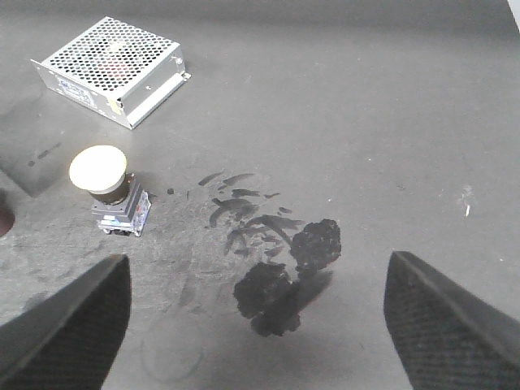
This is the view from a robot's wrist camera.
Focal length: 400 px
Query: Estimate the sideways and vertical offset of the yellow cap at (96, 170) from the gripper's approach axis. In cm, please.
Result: Left by 11.4cm / down by 2.4cm
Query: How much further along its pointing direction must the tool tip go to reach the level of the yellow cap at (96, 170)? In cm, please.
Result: 17.1cm
